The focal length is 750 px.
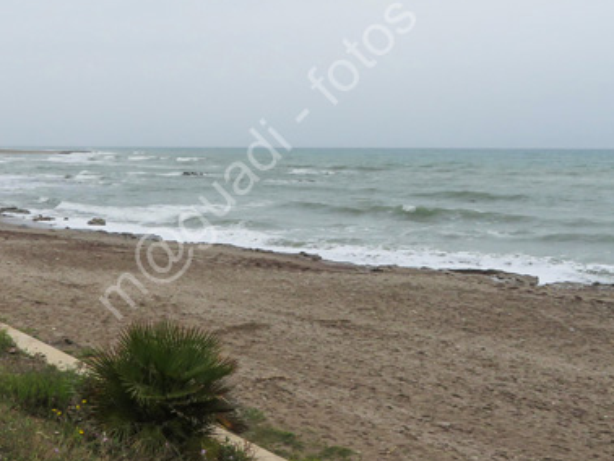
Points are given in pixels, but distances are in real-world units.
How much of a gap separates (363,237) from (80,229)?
10466 mm

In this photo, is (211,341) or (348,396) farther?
(348,396)

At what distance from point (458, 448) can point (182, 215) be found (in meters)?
28.6

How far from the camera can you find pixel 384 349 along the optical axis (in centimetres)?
1093

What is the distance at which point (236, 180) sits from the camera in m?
64.9

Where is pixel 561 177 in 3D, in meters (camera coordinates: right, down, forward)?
(20.92, -4.45, 63.18)

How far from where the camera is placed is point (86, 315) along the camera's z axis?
1175 centimetres

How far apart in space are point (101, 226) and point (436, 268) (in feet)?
47.2

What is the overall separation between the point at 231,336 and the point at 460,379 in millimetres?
3354

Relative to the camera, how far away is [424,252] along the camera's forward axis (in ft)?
78.9

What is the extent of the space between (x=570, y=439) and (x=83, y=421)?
15.8ft

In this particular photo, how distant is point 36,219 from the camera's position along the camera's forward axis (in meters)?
30.4

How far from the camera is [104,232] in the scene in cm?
2667

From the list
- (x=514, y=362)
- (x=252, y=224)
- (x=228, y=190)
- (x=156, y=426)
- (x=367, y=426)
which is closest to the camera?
(x=156, y=426)

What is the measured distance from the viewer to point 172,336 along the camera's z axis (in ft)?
19.0

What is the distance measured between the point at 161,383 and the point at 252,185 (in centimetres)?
5014

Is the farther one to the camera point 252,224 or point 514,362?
point 252,224

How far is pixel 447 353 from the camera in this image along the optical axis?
10.9m

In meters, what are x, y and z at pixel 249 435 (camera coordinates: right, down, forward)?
(-0.54, 1.87, 6.97)

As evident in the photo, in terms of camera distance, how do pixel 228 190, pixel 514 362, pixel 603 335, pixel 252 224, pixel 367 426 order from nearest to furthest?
pixel 367 426, pixel 514 362, pixel 603 335, pixel 252 224, pixel 228 190

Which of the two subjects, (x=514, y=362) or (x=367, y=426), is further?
(x=514, y=362)

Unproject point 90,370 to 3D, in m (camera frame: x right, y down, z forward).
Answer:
(-2.05, 1.32, 7.04)

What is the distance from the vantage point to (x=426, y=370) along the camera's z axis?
992 cm
